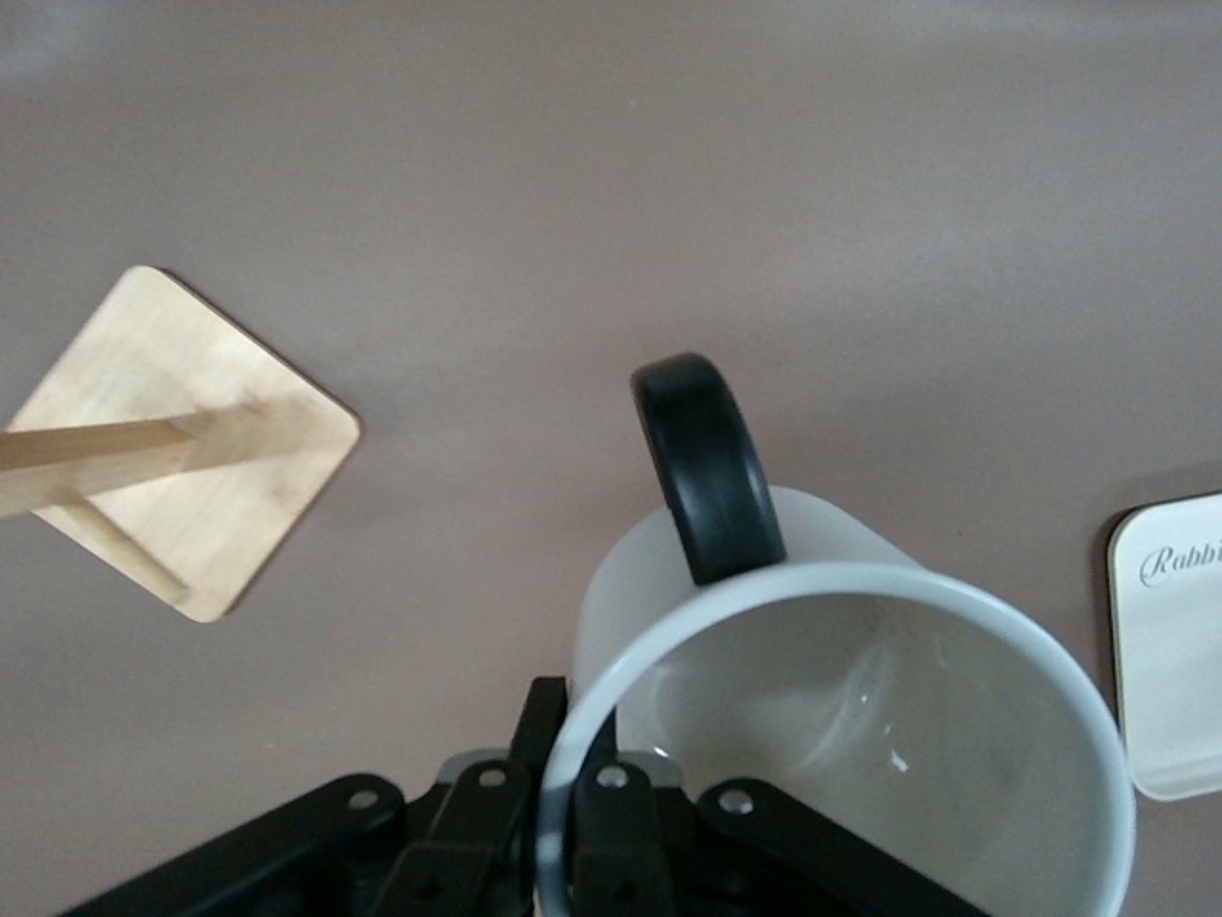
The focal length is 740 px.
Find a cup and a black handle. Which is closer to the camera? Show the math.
Cup: at (766, 640), depth ≈ 20.1 cm
Black handle: at (701, 447), depth ≈ 12.1 cm
Comparison: 12.1 < 20.1
Closer: black handle
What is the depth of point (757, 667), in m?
0.202
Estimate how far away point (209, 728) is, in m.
0.471
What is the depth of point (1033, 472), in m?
0.510
